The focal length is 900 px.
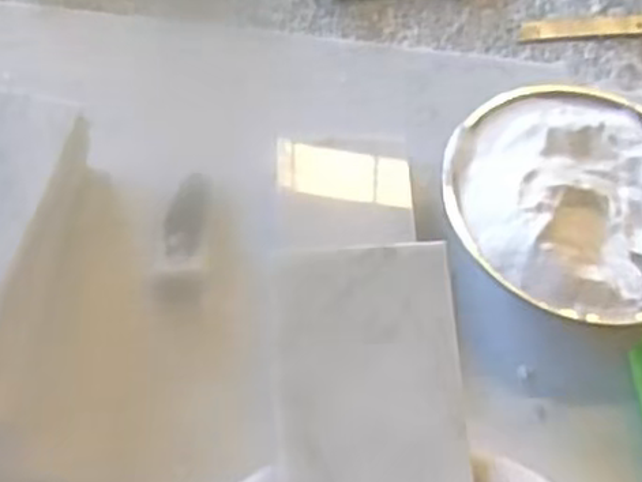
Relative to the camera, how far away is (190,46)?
58.5 centimetres

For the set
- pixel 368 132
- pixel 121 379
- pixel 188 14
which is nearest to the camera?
pixel 121 379

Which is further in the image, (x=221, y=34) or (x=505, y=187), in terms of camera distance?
(x=221, y=34)

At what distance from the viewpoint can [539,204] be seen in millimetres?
471

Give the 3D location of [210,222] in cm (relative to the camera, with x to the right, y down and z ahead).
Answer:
(-6.2, -1.1, 50.5)

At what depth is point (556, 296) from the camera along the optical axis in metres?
0.462

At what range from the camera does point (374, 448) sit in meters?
0.379

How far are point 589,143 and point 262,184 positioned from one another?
0.188 m

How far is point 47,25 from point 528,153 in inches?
12.64

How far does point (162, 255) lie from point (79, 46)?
17.2cm

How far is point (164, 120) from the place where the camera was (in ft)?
1.784

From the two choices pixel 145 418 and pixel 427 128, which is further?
pixel 427 128

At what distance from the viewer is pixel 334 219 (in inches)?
19.82

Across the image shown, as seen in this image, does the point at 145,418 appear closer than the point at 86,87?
Yes

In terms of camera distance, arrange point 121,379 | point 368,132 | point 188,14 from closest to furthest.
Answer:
point 121,379, point 368,132, point 188,14

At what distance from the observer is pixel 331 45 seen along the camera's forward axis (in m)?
0.594

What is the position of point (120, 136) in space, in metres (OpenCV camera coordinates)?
(-0.120, -0.063, 0.532)

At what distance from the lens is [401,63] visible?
579mm

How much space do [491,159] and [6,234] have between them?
25.8 cm

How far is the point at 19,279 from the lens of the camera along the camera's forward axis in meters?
0.399

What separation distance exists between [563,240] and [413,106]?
0.136 m

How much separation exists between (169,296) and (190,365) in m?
0.039

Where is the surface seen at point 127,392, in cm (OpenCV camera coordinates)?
(-9.8, 7.6, 45.6)
